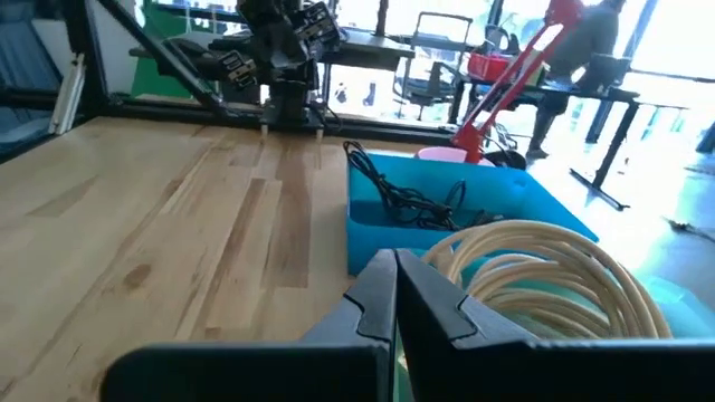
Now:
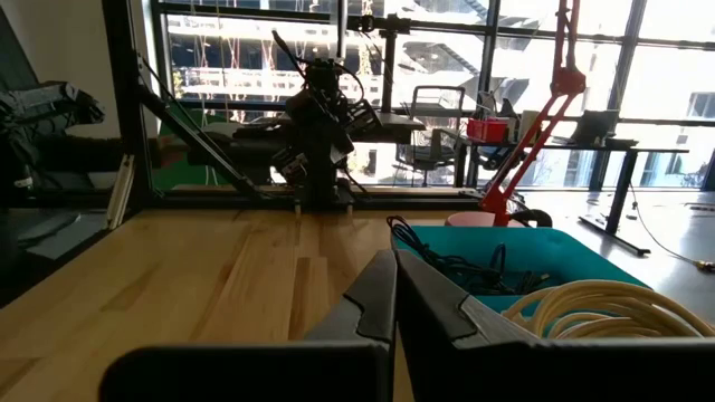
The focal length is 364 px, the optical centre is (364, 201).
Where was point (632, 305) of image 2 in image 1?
[562, 249]
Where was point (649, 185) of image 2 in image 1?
[648, 142]
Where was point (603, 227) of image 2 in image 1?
[591, 180]
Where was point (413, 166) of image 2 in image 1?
[410, 101]
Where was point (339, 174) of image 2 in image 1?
[311, 97]
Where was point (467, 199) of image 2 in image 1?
[444, 134]
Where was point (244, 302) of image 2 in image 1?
[184, 218]
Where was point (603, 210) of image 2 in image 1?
[595, 163]
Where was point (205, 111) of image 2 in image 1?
[189, 19]
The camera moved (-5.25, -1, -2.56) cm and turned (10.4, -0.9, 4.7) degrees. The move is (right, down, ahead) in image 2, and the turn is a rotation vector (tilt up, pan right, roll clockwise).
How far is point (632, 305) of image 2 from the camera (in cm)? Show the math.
Same point in image 1: (562, 249)
Lens distortion: small
Without the rotation = (562, 249) rotated by (-10.4, 0.9, -4.7) degrees = (583, 302)
Shift in x = 583 − 632 = -49 px
Pixels from centre = 583 − 364 = 219 px
Depth = (focal length × move right − pixels from centre × move ahead) ÷ shift = (364 × (-5.25) − 219 × (-2.56)) ÷ (-49) = (-1911 − (-560.64)) ÷ (-49) = -1350.36 ÷ (-49) = 27.6 cm
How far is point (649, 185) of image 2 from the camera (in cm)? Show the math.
Same point in image 1: (648, 142)
Lens distortion: small
Without the rotation = (648, 142) rotated by (-10.4, 0.9, -4.7) degrees = (649, 185)
Shift in x = 649 − 649 = 0 px, too small to triangulate
Depth by eye ≈ 399.9 cm
